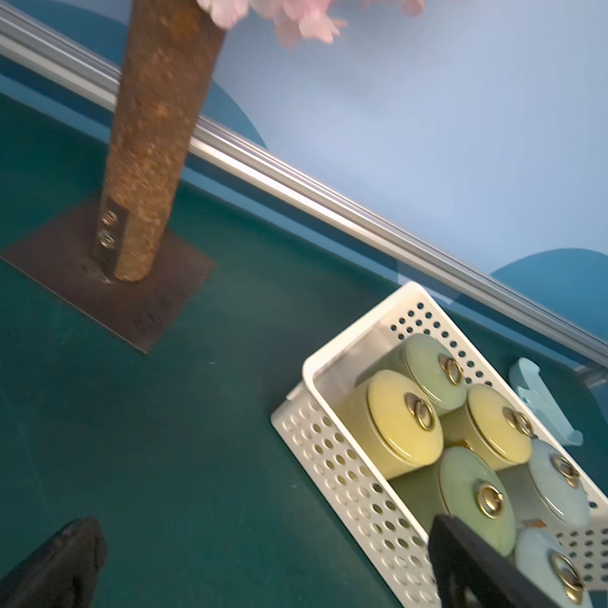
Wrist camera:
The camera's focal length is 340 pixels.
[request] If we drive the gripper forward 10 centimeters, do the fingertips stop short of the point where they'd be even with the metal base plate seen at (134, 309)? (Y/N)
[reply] Y
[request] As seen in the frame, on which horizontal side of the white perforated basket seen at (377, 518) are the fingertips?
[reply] left
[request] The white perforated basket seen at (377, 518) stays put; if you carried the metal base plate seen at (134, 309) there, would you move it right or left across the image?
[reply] right
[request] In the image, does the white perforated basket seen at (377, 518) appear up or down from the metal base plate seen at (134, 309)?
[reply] down
